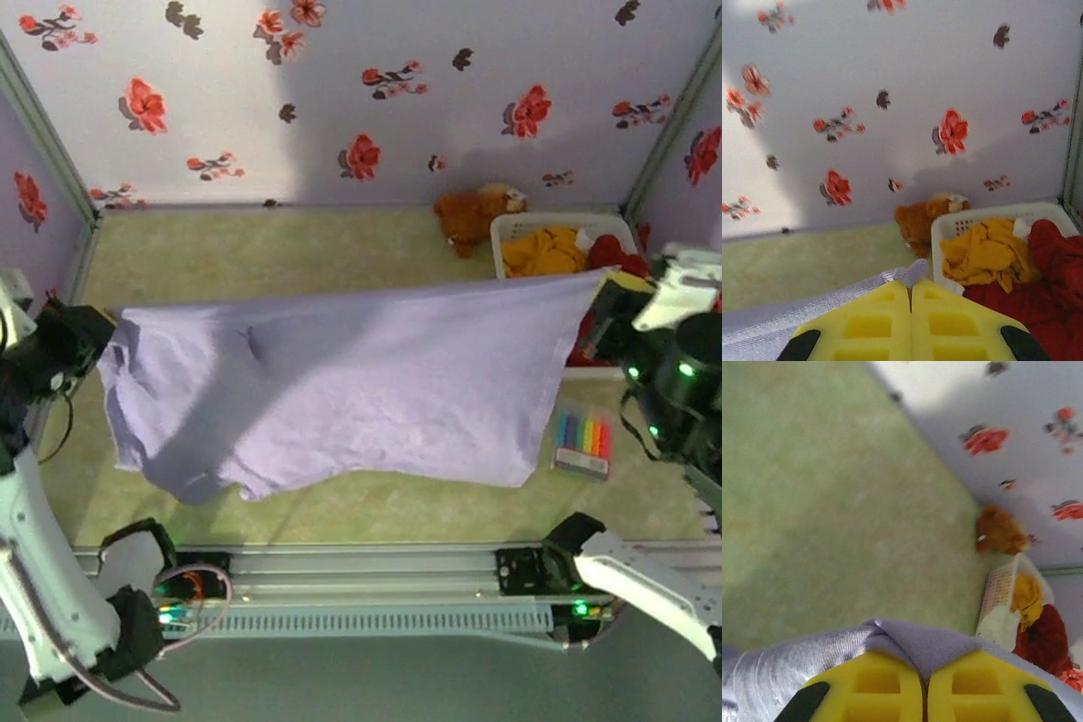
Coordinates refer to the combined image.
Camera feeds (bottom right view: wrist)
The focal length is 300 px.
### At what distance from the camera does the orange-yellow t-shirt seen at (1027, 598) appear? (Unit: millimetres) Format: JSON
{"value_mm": 730}

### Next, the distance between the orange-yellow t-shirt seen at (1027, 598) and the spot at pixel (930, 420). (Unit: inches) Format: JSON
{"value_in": 19.9}

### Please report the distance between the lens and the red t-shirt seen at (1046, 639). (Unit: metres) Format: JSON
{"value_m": 0.753}

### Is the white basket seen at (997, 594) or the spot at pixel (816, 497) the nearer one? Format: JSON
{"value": "spot at pixel (816, 497)"}

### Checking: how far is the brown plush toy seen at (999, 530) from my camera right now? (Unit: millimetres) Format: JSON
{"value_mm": 767}

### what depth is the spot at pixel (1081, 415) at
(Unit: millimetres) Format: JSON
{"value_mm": 580}

